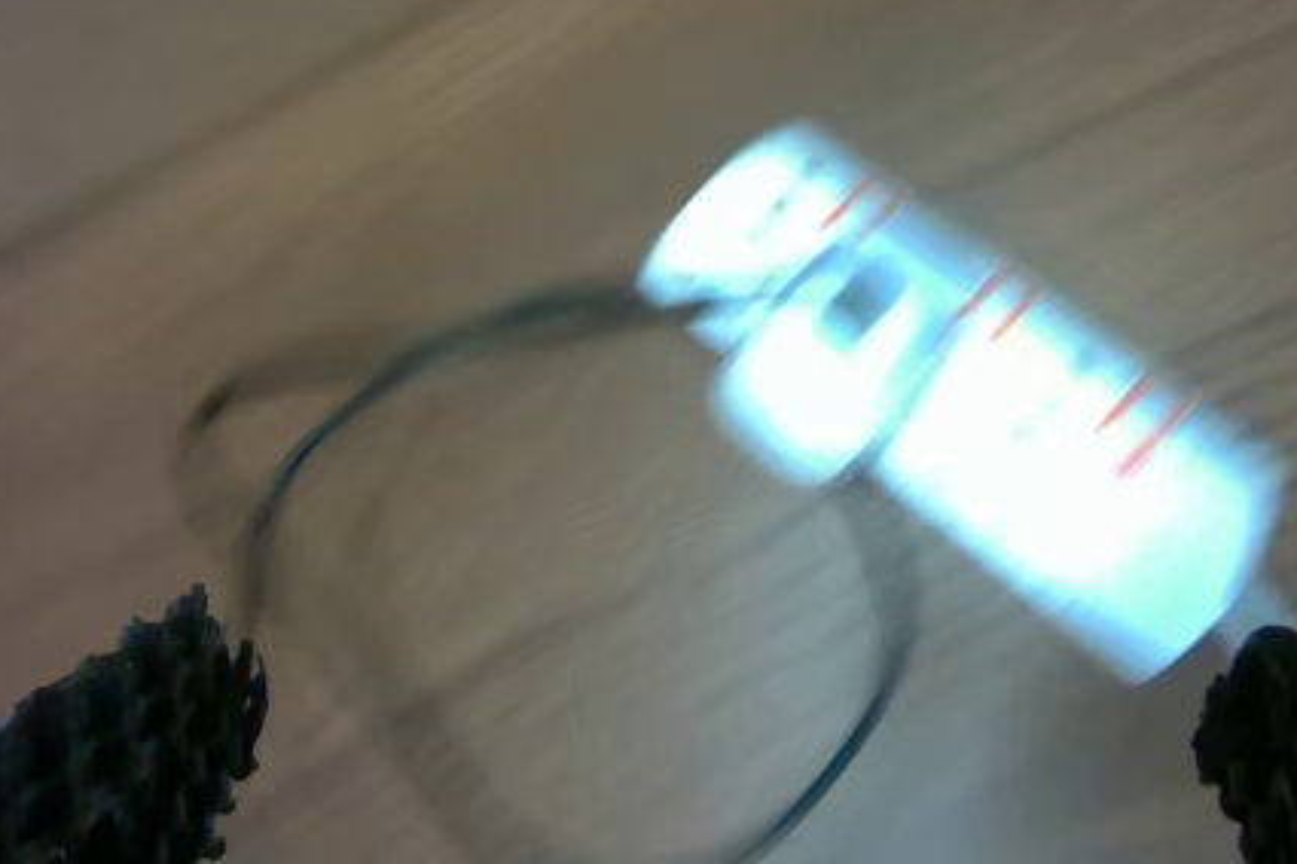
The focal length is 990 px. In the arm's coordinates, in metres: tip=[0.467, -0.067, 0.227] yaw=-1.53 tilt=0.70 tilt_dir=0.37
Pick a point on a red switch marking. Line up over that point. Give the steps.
Red switch marking: at (1133, 465)
Spot straight below the gripper: (947, 582)
Offset right in the picture ~ 0.056 m
Offset up in the picture ~ 0.034 m
Picture right, in the arm's axes = (cos(yaw), sin(yaw)) = (cos(-1.53), sin(-1.53)) = (0.041, -0.999)
Picture up, in the arm's axes = (-sin(yaw), cos(yaw)) = (0.999, 0.041)
Move = offset right * picture right + offset up * picture up = 0.056 * (0.041, -0.999) + 0.034 * (0.999, 0.041) = (0.036, -0.055) m
Goal = tip + move = (0.467, -0.067) + (0.036, -0.055) = (0.503, -0.122) m
Distance to move = sqrt(0.036**2 + (-0.055)**2) = 0.066 m
Lined up before the move (within 0.02 m)? 0.066 >= 0.02, so no
